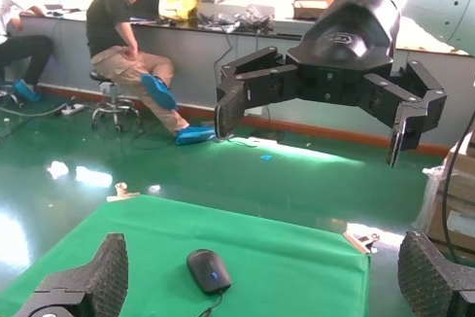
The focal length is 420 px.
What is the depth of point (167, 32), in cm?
304.5
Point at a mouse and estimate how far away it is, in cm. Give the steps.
Location: (209, 270)
Edges: (193, 279), (224, 264)
Apparent size = sqrt((224 - 193)^2 + (279 - 264)^2) = 34 px
True size: about 5.9 cm
Depth = focal length * true size / apparent size = 420 * 5.9 / 34 = 72.9 cm
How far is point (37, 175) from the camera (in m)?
2.45
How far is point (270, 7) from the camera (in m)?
2.78
